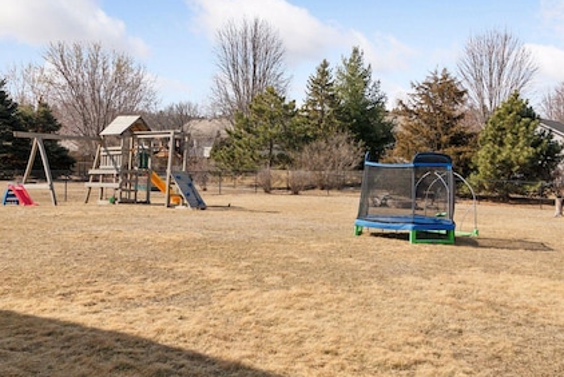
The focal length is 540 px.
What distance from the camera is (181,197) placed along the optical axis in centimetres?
2038

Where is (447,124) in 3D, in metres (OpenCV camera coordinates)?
(9.46, -3.64, 29.94)

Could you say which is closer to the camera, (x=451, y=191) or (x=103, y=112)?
(x=451, y=191)

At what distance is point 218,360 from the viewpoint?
15.1 ft

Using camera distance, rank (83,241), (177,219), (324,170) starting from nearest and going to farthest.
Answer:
(83,241) < (177,219) < (324,170)

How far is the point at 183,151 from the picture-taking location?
20.5m

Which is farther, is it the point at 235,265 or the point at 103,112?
the point at 103,112

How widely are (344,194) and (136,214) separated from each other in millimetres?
15405

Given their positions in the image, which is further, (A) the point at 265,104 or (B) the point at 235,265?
(A) the point at 265,104

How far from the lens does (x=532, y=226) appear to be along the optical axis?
50.4 feet

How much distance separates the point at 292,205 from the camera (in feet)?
72.9

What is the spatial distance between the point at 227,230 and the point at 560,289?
25.2ft

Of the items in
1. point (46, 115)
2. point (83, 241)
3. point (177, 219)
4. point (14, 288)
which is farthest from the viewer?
point (46, 115)

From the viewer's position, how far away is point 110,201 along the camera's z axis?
20.6 meters

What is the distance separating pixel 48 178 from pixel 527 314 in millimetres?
17186

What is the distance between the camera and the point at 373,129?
138 ft

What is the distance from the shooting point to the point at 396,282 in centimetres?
769

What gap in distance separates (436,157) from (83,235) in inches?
336

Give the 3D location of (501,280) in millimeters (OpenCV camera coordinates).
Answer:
(3352, 1399, 7959)

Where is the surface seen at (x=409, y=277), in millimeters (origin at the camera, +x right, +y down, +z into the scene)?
(1947, 1354, 8067)

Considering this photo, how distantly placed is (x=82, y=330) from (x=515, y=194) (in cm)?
2517

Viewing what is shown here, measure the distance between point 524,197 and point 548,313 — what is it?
2248cm

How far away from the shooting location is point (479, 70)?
40461mm
